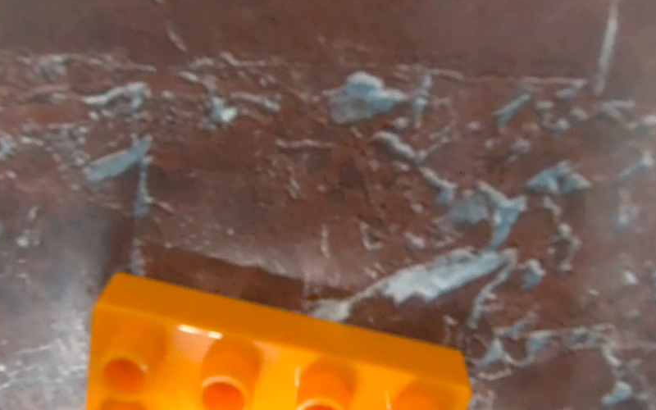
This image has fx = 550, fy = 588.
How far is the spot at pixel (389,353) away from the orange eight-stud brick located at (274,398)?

about 2.0 centimeters

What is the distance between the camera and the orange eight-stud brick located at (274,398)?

about 9.4 centimeters

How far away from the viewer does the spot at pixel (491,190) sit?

about 9.1 centimeters

